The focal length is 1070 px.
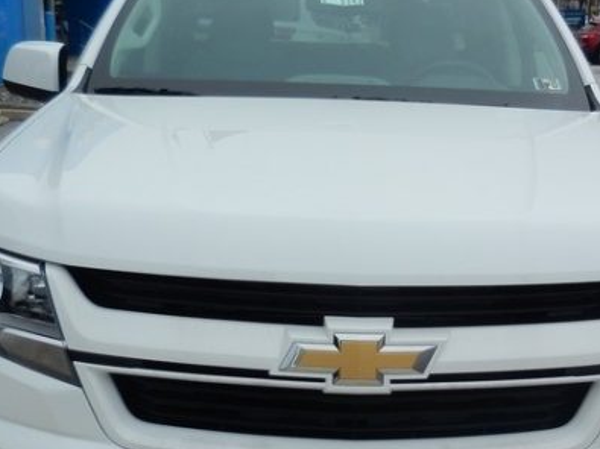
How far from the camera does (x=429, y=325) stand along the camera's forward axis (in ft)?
6.87

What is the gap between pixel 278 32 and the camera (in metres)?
3.67

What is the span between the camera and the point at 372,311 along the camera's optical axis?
2.08 m

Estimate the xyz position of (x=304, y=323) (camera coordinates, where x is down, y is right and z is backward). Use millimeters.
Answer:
(195, 11, -2094)

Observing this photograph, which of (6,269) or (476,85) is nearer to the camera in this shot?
(6,269)

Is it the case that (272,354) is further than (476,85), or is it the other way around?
(476,85)

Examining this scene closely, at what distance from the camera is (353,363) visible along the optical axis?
6.71ft

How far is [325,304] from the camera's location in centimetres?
209

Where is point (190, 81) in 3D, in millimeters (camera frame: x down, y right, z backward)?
(-455, -343, -3440)

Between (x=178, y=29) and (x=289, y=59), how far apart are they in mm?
415

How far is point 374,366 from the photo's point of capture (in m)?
2.05

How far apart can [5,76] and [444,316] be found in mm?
2394

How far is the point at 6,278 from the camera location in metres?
2.24

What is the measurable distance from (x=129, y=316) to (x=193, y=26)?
1.79m

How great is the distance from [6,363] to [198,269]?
0.45m

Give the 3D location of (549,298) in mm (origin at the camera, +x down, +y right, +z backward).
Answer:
(149, 505, -2128)

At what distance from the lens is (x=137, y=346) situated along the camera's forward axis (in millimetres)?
2092

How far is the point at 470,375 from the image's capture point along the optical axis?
2.07 meters

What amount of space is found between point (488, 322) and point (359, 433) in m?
0.34

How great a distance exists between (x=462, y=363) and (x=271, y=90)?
59.9 inches
